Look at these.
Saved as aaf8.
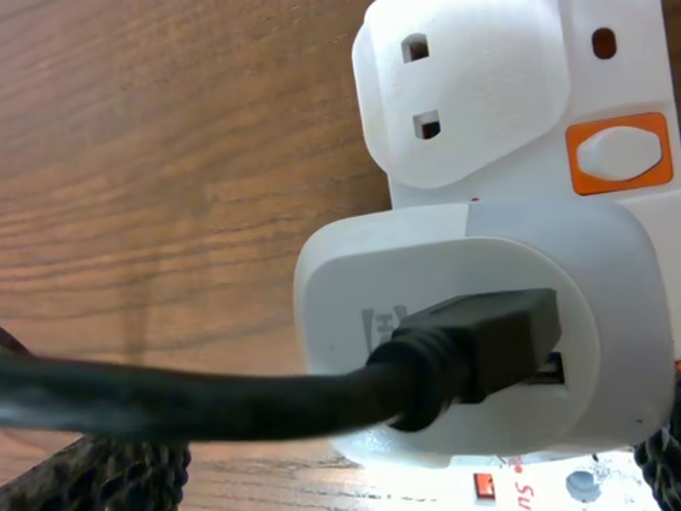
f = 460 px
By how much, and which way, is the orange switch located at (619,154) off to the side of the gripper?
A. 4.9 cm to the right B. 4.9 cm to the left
A
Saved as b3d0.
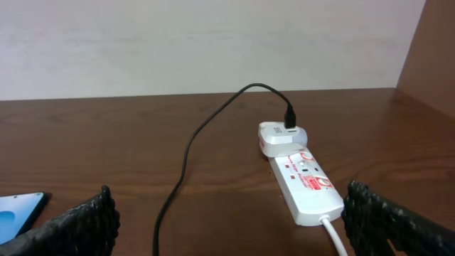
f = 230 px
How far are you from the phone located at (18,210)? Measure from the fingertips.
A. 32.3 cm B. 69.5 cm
A
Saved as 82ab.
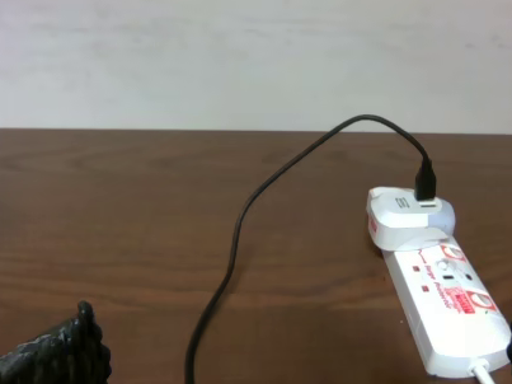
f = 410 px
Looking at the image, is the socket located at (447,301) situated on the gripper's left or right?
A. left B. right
B
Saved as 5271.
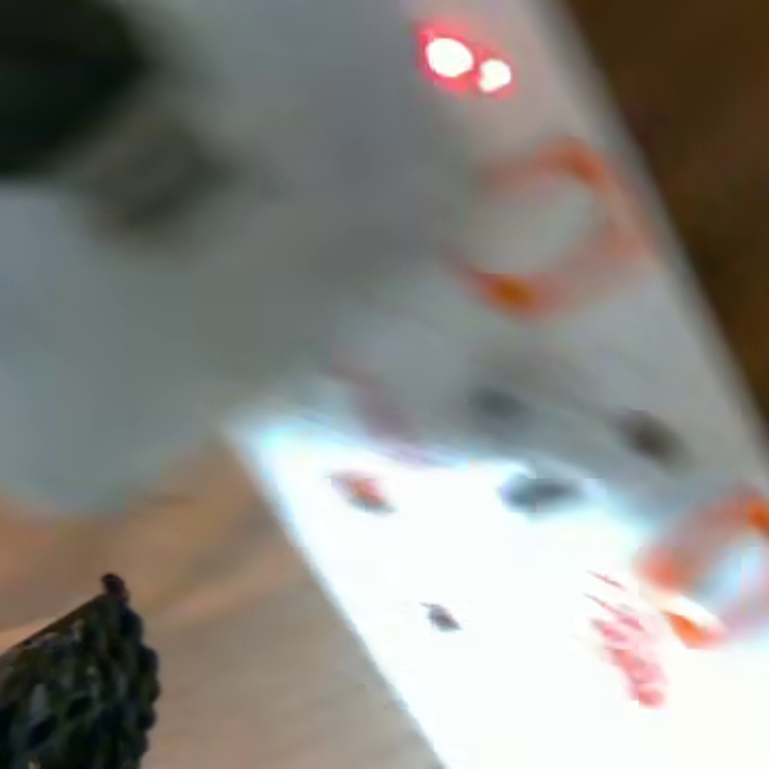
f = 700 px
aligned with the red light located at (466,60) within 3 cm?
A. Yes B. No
B
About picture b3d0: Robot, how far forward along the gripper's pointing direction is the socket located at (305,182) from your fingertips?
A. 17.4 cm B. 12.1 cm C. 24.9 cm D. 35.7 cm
A
